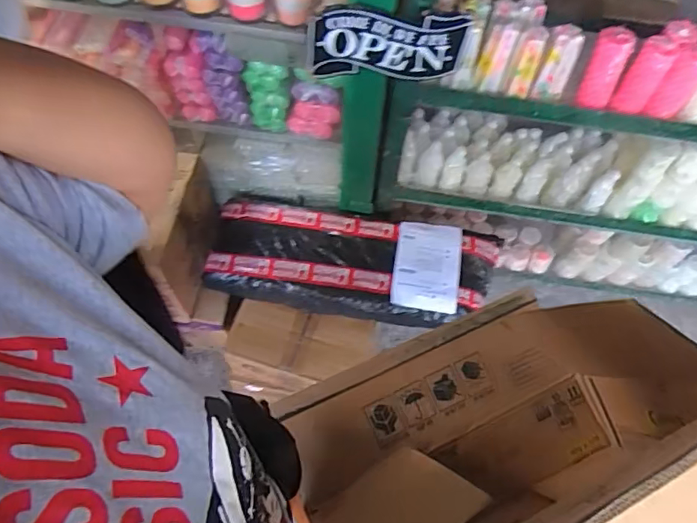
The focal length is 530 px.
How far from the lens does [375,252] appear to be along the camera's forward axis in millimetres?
1190

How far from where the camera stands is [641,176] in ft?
3.465

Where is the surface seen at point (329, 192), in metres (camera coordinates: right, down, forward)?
(-0.045, -0.162, 1.244)

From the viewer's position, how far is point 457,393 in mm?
788

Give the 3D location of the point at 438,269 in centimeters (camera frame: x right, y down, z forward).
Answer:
(19.9, 1.7, 117.1)

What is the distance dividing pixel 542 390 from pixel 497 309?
13.8 centimetres

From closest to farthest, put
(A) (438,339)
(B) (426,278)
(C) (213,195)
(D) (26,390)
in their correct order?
1. (D) (26,390)
2. (A) (438,339)
3. (B) (426,278)
4. (C) (213,195)

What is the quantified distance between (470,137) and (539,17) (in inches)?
12.66

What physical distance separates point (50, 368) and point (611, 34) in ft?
2.938

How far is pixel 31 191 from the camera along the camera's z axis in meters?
0.297

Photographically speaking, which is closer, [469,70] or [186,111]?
[469,70]

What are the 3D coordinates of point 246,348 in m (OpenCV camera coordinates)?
(-0.227, 0.193, 1.186)

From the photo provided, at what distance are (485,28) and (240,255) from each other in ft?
2.214

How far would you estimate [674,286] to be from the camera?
1.387 meters

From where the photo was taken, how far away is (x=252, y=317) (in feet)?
3.988

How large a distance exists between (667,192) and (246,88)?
33.96 inches

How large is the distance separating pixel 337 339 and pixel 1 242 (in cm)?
97.0

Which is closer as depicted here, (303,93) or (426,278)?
(303,93)

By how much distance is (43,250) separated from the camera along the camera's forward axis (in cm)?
28.3

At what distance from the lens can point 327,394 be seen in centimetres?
75.6

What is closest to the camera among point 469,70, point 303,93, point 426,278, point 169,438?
point 169,438

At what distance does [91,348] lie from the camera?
27.4 centimetres

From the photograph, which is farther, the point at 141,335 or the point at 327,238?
the point at 327,238
